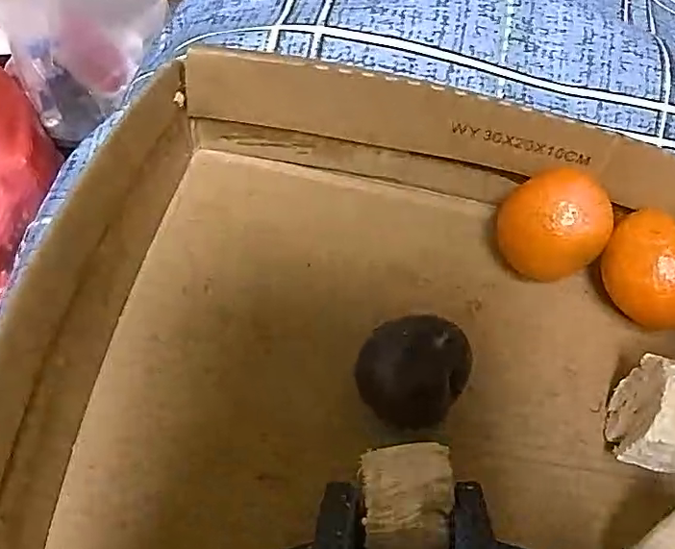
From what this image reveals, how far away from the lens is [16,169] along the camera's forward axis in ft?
1.55

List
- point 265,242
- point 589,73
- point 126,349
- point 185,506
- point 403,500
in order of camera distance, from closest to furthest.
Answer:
1. point 403,500
2. point 185,506
3. point 126,349
4. point 265,242
5. point 589,73

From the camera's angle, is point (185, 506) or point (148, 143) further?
point (148, 143)

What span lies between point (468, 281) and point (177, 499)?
0.320 ft

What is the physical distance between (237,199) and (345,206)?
0.107 feet

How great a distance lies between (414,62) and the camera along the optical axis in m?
0.21

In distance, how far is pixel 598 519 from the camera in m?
0.13

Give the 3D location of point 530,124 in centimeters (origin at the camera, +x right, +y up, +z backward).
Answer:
(5.2, 4.3, -15.5)

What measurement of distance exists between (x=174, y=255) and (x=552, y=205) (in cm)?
10.3

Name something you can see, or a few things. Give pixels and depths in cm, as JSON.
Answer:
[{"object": "dark round fruit", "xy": [412, 370], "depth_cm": 12.5}, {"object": "small pale chunk", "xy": [405, 511], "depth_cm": 10.1}]

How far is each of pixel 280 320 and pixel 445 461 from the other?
6.2 centimetres

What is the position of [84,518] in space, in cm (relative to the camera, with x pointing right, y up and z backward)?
(-6.1, -5.4, -12.0)

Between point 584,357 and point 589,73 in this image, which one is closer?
point 584,357

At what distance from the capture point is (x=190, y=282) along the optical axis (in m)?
0.16

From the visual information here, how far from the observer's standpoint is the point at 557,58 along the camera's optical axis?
217 mm

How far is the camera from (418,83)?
154mm

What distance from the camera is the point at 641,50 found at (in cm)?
20.9

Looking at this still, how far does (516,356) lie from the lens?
15.2 cm
